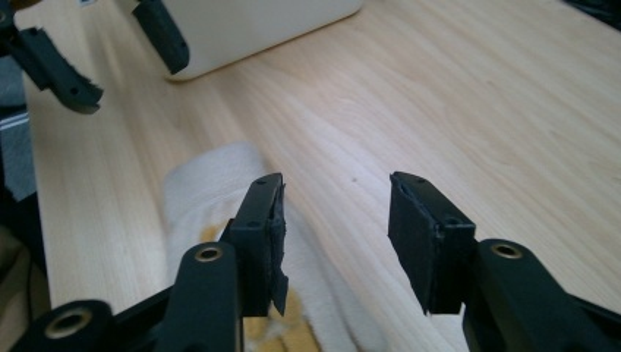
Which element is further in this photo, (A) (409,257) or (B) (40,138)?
(B) (40,138)

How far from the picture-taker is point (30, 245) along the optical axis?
30.0 centimetres

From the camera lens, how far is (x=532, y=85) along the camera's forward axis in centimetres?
31.7

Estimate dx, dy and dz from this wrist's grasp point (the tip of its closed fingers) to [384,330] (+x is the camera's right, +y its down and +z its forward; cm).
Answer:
(3.9, 9.0, 9.0)

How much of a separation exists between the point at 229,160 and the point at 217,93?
125mm

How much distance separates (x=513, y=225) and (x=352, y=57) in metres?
0.223

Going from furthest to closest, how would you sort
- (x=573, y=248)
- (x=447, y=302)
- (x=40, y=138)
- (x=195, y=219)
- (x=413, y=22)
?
(x=413, y=22) → (x=40, y=138) → (x=573, y=248) → (x=195, y=219) → (x=447, y=302)

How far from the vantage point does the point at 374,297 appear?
213mm

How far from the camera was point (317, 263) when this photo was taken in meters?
0.196

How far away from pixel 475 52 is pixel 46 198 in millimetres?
436

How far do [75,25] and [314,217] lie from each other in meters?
0.394

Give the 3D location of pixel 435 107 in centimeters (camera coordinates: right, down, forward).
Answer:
(12.1, -6.6, 30.4)

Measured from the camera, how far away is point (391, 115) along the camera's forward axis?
299mm

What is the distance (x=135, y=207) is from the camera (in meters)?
0.254

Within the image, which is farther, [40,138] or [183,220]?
[40,138]

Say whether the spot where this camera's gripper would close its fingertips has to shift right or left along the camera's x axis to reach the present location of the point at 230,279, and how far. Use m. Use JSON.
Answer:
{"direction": "left", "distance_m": 0.024}

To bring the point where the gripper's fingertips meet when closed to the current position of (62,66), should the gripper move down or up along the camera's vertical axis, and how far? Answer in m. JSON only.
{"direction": "up", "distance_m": 0.058}

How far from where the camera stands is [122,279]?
0.224 meters

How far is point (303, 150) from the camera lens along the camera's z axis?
278 millimetres

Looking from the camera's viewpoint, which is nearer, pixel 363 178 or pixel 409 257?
pixel 409 257

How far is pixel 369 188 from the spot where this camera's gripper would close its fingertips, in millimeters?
150

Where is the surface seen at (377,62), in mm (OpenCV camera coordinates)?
(73, -122, 339)

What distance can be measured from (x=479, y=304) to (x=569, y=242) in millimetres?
226

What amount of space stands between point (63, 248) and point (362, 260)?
0.223 metres

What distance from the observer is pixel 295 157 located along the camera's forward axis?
0.275 m

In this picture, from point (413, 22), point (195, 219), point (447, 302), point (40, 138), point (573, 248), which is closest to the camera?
point (447, 302)

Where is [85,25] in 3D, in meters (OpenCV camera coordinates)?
(-0.276, -0.187, 0.390)
